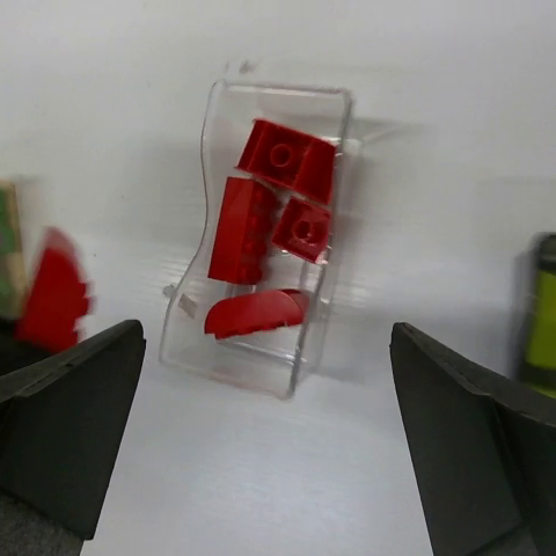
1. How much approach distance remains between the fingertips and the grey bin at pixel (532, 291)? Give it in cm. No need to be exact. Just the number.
6
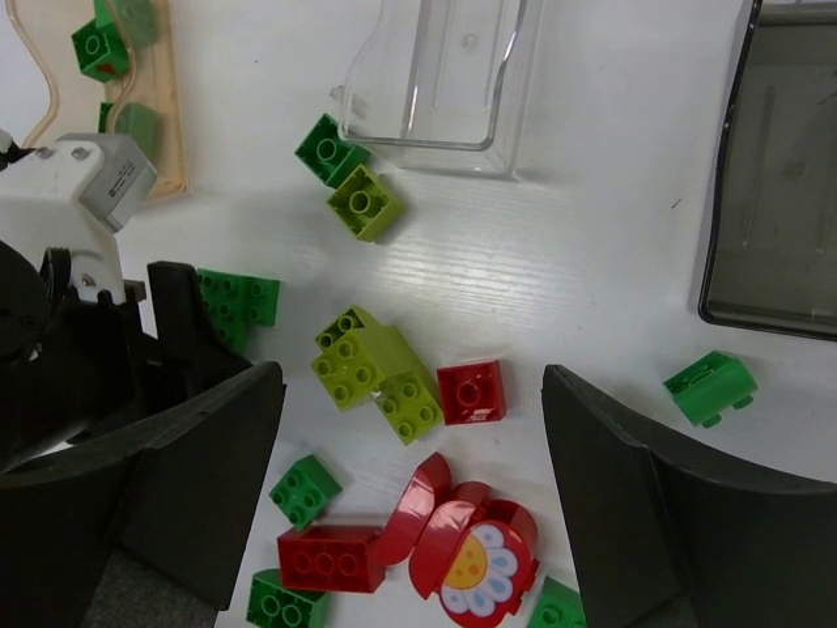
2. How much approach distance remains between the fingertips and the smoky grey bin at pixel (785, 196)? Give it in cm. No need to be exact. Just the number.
12
